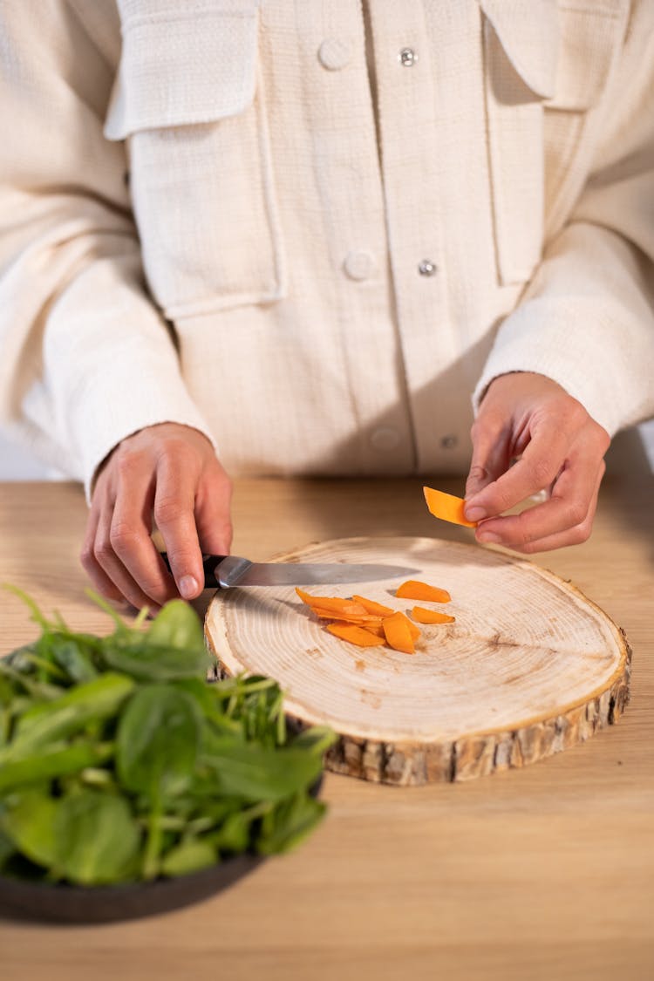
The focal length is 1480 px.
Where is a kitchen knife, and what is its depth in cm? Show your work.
Position in the image: (289, 572)
Endpoints: (168, 568), (412, 574)
Span in the image = √((412 − 168)² + (574 − 568)²) = 244 px
Actual span ≈ 15.8 cm
Distance from the camera = focal length × actual span ÷ span in the image = 1480 × 15.8 ÷ 244 = 95.8 cm
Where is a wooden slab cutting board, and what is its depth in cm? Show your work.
Position in the image: (452, 673)
Endpoints: (207, 641), (629, 679)
Span in the image = √((629 − 207)² + (679 − 641)²) = 424 px
Actual span ≈ 25.0 cm
Distance from the camera = focal length × actual span ÷ span in the image = 1480 × 25.0 ÷ 424 = 87.3 cm
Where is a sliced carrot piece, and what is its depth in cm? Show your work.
Position in the image: (330, 602)
Endpoints: (296, 590), (367, 611)
Span in the image = √((367 − 296)² + (611 − 590)²) = 74 px
Actual span ≈ 4.6 cm
Distance from the camera = focal length × actual span ÷ span in the image = 1480 × 4.6 ÷ 74 = 92.0 cm
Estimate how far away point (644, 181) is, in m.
1.141
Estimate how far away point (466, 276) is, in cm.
110.4
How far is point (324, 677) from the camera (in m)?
0.865
